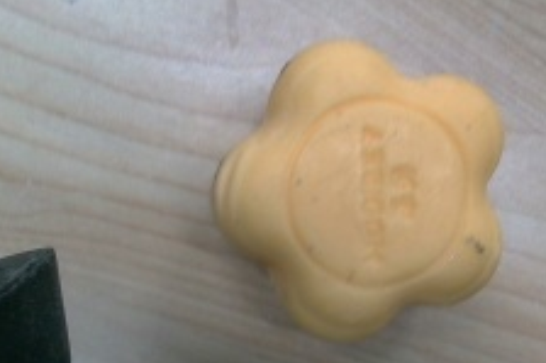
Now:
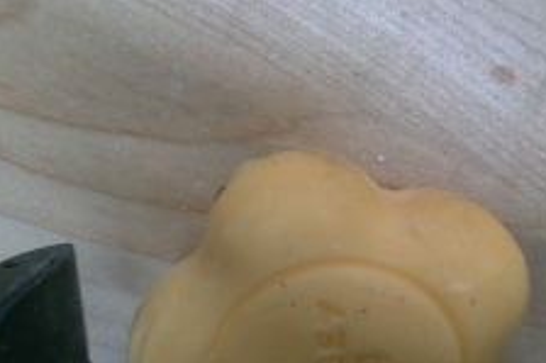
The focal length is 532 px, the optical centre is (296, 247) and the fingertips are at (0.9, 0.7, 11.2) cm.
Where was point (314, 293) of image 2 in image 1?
[361, 120]
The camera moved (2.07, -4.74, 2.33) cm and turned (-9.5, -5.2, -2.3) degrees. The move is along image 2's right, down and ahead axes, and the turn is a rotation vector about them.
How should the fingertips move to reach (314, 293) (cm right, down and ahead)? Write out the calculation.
In image 1: (361, 120)
Lens distortion: small
Corrected for the turn = (361, 120) rotated by (9.5, 5.2, 2.3) degrees = (423, 23)
Disparity in y = 23 - 293 = -270 px
Pixels from centre = 23 - 247 = -224 px
Depth = (focal length * move down - pixels from centre * move ahead) / disparity = (532 * (-4.74) - (-224) * 2.33) / (-270) = (-2521.68 - (-521.92)) / (-270) = -1999.76 / (-270) = 7.4 cm
Right of the camera = (x - centre x) * depth / focal length = (314 - 296) * 7.4 / 532 = 0.3 cm
Down from the camera = (y - centre y) * depth / focal length = (293 - 247) * 7.4 / 532 = 0.6 cm
From the fingertips = (right, down, depth) - fingertips = (0.3, 0.6, 7.4) - (0.9, 0.7, 11.2) = (-0.6, -0.1, -3.8) cm
Would the fingertips close on that exact spot? maybe
